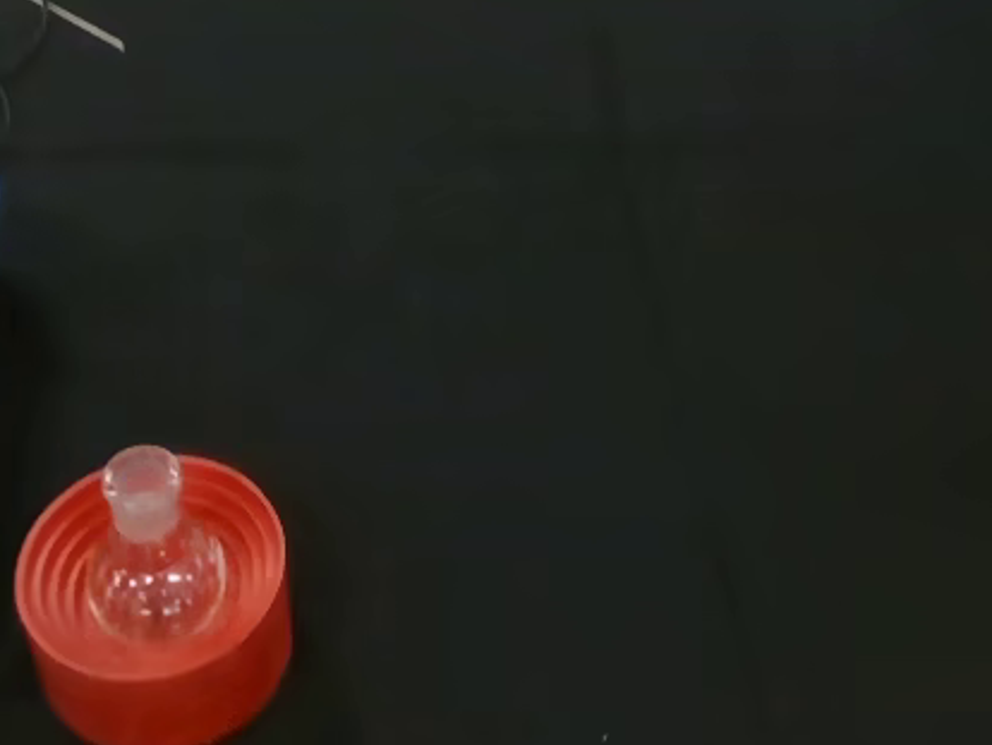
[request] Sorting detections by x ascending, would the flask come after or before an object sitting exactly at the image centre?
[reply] before
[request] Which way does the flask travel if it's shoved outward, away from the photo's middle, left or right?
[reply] left
